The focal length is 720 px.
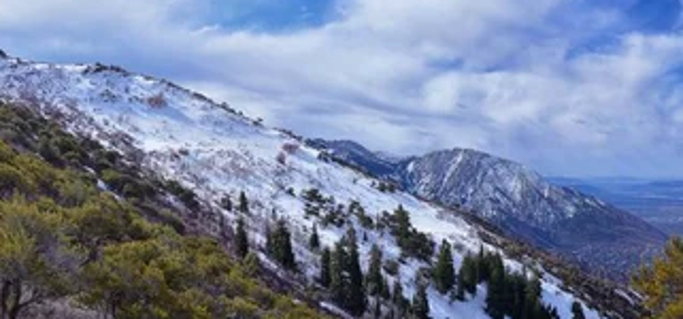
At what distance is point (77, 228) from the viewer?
27.1 m

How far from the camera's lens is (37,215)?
57.7 ft

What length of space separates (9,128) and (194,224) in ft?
75.5

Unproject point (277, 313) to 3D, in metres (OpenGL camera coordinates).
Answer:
(-2.83, -6.75, -31.04)

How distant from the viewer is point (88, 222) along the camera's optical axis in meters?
28.8

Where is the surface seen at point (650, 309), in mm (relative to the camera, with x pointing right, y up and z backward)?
(6746, -3351, -16813)

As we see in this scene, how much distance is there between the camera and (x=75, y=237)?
27506 millimetres

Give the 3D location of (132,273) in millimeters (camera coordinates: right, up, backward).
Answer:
(-5625, -3067, -18728)

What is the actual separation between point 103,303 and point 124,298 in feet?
1.97

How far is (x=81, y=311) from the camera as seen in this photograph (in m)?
23.6

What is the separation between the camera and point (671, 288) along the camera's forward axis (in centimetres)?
1609

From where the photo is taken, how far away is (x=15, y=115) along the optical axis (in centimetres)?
7459

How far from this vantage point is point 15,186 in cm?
3362

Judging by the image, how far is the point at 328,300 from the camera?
75.3m
